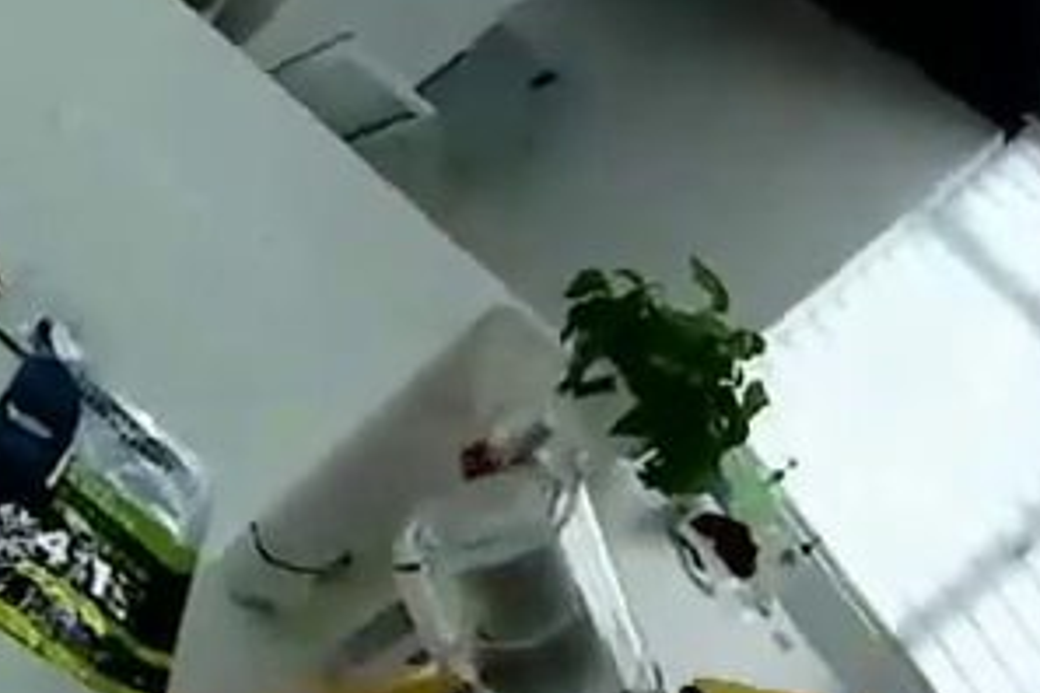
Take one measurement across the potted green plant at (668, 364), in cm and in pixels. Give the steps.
Physical size ≈ 36.2 cm
Edge pixels: (586, 273), (740, 445)
Size in pixels = sqrt((740 - 586)^2 + (445 - 273)^2) = 231 px
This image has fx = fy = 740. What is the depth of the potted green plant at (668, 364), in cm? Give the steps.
Distance from the camera = focal length * physical size / size in pixels = 740 * 36.2 / 231 = 116.0 cm
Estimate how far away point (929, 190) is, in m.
2.650
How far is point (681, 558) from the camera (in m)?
1.238
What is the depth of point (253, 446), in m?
0.411
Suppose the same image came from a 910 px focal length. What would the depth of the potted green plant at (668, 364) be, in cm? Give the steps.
Distance from the camera = focal length * physical size / size in pixels = 910 * 36.2 / 231 = 142.6 cm
